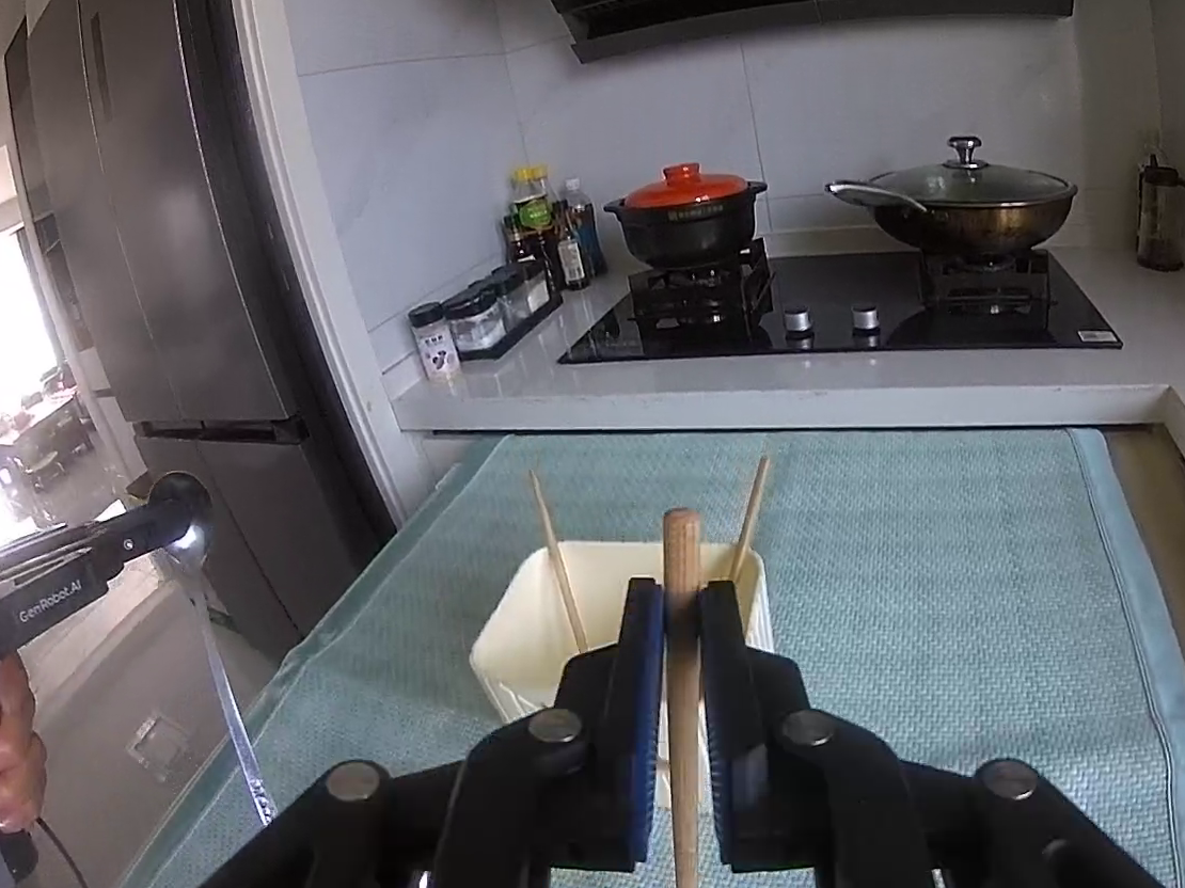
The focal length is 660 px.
To place the red-lidded black pot near 678,221 at the fridge near 192,327, which direction across the image would it travel, left or right?
1. left
2. right
=> 1
Is the 12 inches opening of the gripper wide enough for the red-lidded black pot near 678,221?
1. Yes
2. No
=> 1
